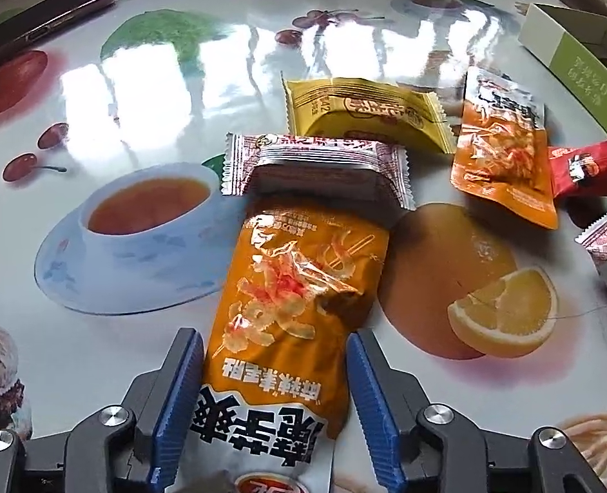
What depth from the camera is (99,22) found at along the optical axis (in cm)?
23.5

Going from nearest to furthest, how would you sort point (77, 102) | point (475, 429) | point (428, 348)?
point (475, 429) → point (428, 348) → point (77, 102)

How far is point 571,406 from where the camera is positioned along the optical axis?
0.118m

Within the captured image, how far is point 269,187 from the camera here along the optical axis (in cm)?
14.8

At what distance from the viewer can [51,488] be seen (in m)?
0.059

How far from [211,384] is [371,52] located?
8.06 inches

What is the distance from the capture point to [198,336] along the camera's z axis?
114mm

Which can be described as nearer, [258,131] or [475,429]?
[475,429]

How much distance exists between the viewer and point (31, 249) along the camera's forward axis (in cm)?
13.7

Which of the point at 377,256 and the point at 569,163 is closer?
the point at 377,256

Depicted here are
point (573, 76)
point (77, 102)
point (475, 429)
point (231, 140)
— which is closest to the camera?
point (475, 429)

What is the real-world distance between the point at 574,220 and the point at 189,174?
0.184 metres

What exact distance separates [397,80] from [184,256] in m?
0.151

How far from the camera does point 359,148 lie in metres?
0.149

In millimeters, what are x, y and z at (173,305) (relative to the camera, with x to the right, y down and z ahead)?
(-45, 20, 131)

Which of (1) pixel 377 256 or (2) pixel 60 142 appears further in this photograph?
(2) pixel 60 142

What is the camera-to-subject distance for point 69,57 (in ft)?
0.688

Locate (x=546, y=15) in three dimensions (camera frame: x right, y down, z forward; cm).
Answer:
(17.9, -16.3, 21.0)

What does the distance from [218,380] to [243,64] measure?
6.69 inches

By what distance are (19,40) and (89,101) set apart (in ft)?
0.419

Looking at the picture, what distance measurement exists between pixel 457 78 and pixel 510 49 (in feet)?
0.280

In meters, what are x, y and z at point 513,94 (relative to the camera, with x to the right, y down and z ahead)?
(0.128, -0.090, 0.203)

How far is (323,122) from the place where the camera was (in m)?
0.158
